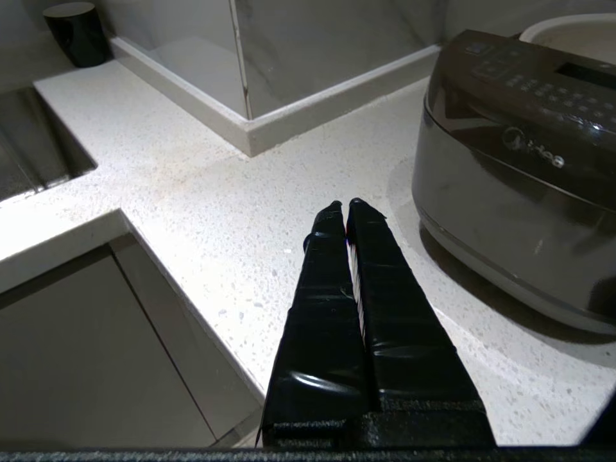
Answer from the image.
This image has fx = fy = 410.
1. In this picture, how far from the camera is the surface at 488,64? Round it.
11 inches
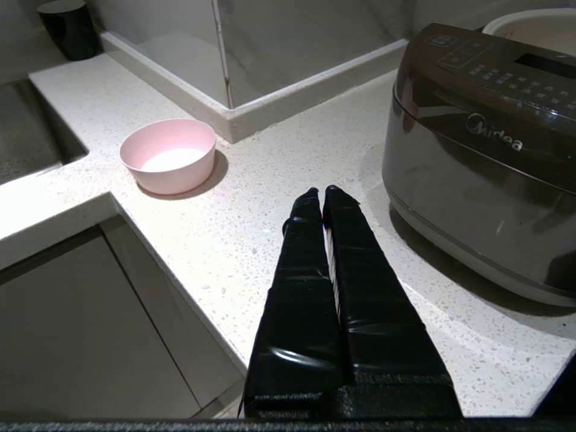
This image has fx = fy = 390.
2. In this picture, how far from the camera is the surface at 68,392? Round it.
25 inches
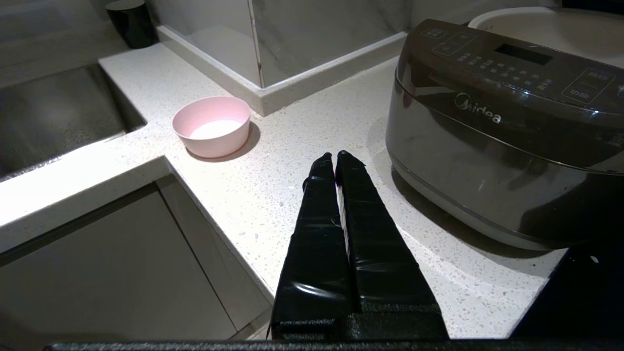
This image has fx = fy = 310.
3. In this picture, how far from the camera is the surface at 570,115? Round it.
9 inches
